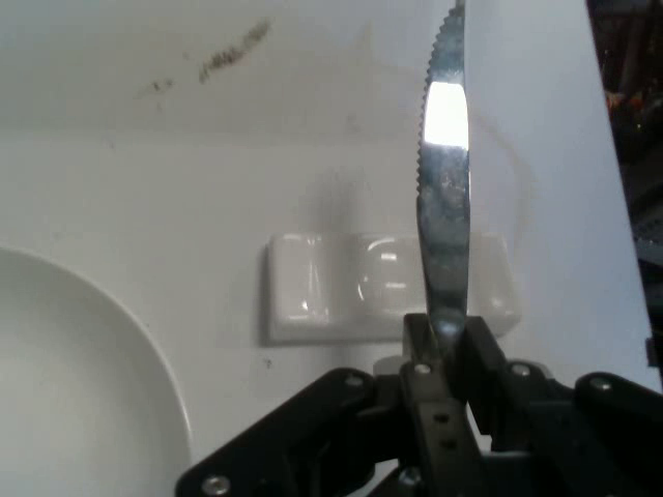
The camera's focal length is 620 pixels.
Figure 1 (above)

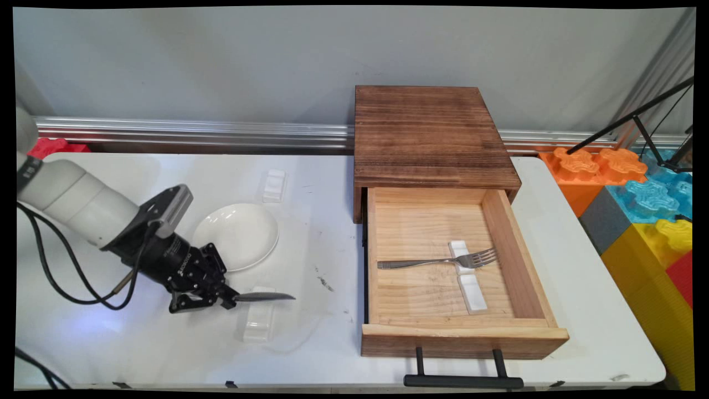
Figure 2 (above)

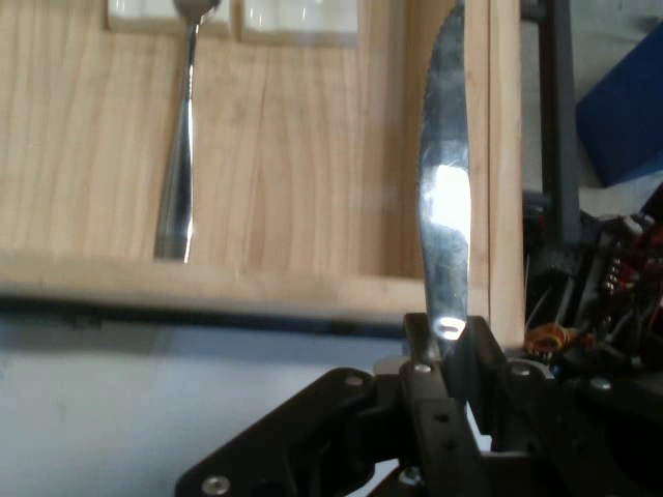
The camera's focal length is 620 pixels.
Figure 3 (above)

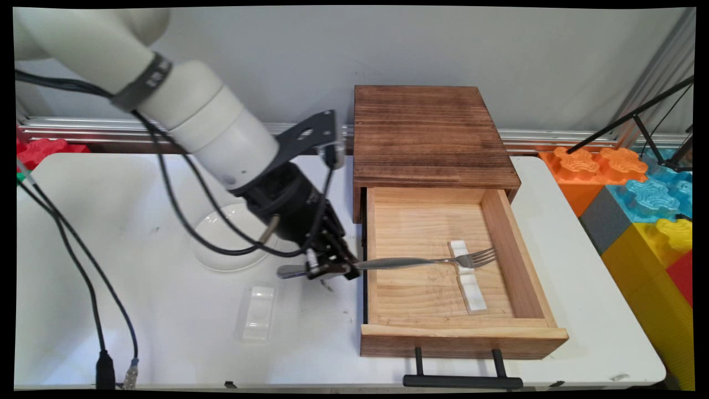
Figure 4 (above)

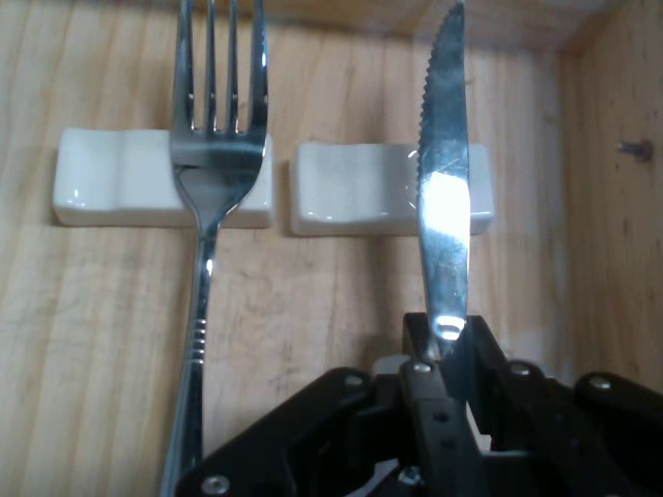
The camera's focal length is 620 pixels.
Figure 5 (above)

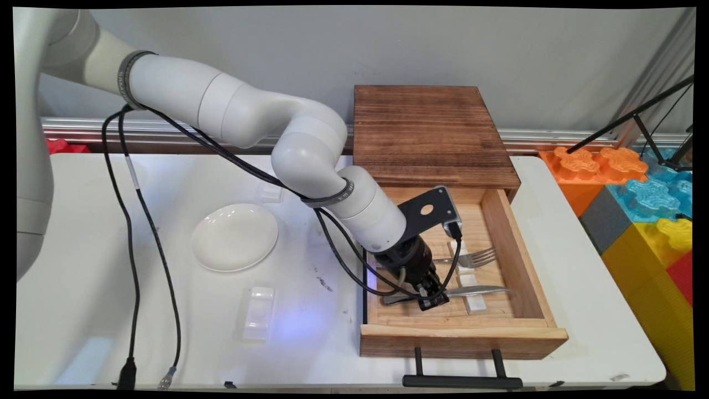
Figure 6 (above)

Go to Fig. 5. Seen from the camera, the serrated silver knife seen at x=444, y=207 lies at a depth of 17.6 centimeters.
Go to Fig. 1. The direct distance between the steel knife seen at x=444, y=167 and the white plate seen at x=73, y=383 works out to 15.4 centimeters.
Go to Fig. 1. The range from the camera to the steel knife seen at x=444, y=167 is 17.3 centimeters.
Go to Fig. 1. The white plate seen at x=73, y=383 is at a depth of 22.8 centimeters.
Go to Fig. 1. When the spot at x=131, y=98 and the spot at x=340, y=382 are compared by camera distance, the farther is the spot at x=131, y=98.
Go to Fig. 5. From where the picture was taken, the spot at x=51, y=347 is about 21.8 centimeters away.
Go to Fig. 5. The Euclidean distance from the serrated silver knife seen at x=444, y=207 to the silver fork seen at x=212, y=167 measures 8.7 centimeters.
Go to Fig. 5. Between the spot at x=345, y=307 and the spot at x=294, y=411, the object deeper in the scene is the spot at x=345, y=307.
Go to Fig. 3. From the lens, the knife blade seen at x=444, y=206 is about 17.2 centimeters away.
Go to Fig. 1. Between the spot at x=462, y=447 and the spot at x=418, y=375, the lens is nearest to the spot at x=462, y=447.
